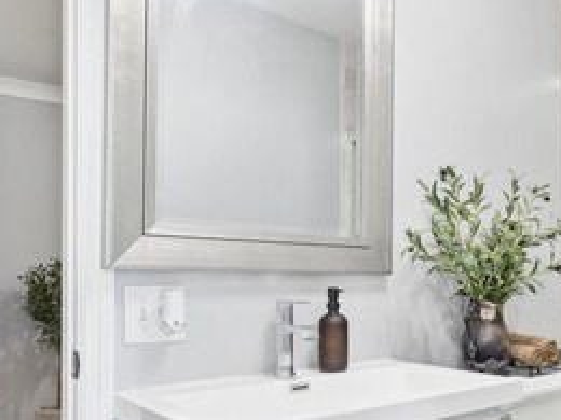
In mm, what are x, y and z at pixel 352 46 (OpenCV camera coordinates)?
(208, -436, 1736)

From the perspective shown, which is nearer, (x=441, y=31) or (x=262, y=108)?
(x=262, y=108)

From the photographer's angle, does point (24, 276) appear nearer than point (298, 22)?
No

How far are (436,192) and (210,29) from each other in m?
0.77

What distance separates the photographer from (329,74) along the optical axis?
5.60 feet

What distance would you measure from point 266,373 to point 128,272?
397mm

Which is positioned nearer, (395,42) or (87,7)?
(87,7)

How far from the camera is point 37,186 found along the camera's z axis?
4659mm

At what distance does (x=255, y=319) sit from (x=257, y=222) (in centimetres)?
23

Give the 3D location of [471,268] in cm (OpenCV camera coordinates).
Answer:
(57, 17, 177)

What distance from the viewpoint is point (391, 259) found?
1719 millimetres

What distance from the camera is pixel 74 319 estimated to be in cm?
138

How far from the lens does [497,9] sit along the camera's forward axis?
6.97ft

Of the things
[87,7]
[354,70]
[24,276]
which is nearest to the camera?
[87,7]

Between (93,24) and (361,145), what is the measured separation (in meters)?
0.67

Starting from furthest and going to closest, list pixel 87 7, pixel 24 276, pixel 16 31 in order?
pixel 24 276, pixel 16 31, pixel 87 7

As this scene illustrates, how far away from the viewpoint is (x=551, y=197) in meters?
2.20

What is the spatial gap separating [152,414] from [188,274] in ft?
1.20

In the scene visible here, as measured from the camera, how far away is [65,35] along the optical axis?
4.79 ft

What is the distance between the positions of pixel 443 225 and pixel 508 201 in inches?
14.5

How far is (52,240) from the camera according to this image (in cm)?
463

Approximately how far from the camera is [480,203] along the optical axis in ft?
6.47

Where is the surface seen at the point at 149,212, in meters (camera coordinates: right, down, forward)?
(-0.25, 0.01, 1.41)
